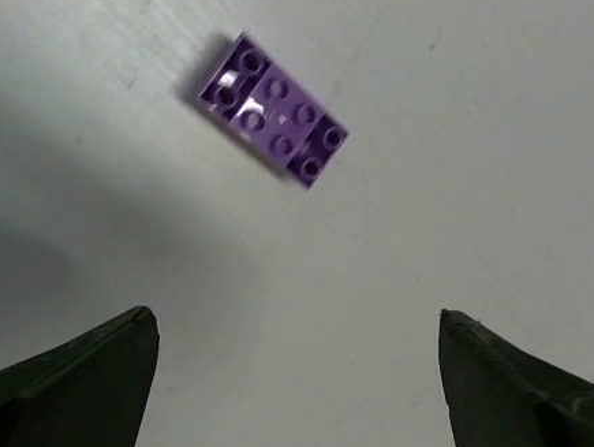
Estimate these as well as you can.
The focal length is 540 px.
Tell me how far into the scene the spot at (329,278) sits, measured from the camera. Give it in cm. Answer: 27.8
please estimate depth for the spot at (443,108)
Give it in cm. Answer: 28.0
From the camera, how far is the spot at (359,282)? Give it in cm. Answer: 28.8
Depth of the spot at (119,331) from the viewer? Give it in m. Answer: 0.122
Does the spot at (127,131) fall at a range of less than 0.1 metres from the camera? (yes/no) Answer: no
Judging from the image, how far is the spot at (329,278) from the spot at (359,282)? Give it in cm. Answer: 2.0
